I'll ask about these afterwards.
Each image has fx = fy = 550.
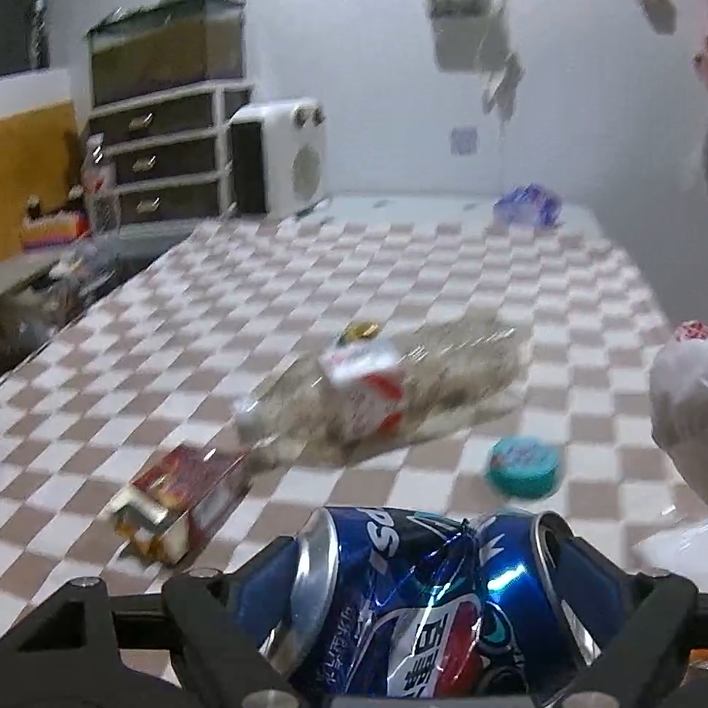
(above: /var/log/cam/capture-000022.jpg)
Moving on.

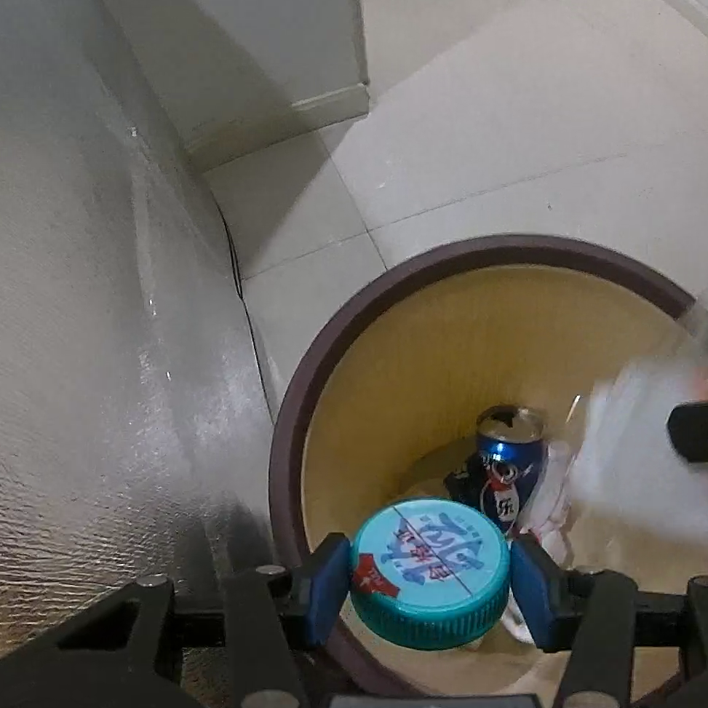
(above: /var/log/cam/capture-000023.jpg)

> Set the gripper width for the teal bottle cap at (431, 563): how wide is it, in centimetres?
4.1
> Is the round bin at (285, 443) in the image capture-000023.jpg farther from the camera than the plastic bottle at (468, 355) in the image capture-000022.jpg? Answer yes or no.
no
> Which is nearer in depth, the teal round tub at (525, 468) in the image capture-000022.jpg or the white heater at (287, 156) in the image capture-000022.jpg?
teal round tub
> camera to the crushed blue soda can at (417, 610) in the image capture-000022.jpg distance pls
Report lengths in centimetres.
12.5
